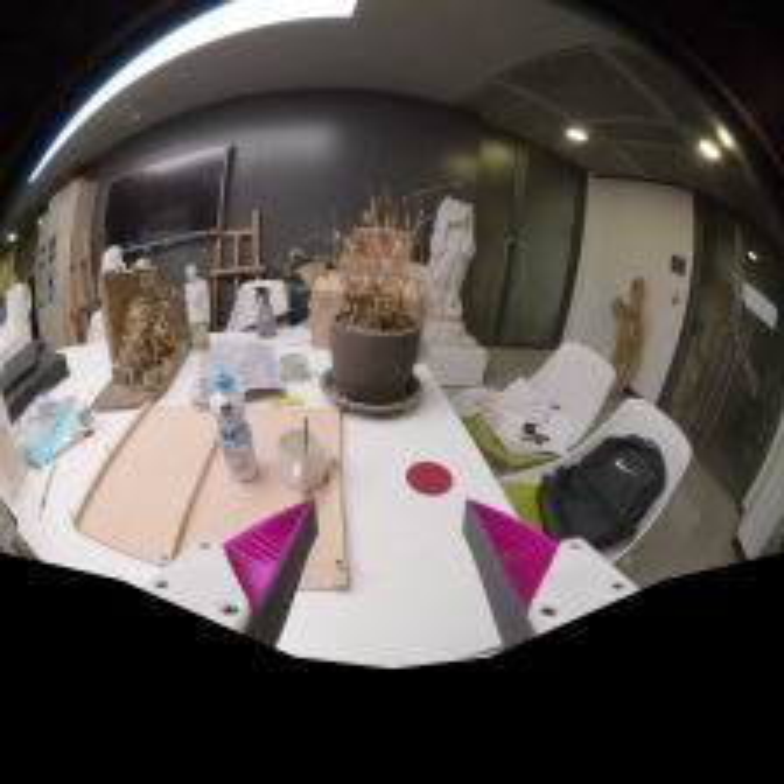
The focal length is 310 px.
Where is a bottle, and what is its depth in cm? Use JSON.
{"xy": [225, 404], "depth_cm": 42.0}
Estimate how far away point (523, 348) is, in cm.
374.4
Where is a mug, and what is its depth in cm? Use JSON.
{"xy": [299, 470], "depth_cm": 47.8}
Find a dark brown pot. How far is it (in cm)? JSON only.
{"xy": [365, 365], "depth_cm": 69.5}
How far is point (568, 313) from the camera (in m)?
3.666
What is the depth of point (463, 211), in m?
2.075
